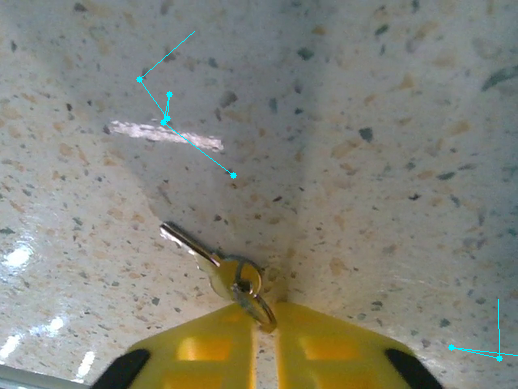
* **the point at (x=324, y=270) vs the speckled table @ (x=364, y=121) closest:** the speckled table @ (x=364, y=121)
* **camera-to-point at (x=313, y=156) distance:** 62 mm
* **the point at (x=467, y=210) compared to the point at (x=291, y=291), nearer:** the point at (x=467, y=210)
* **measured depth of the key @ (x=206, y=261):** 83 mm
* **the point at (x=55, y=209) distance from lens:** 84 mm
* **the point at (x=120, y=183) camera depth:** 75 mm
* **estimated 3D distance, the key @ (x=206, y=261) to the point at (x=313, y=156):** 41 mm
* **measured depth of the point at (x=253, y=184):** 69 mm
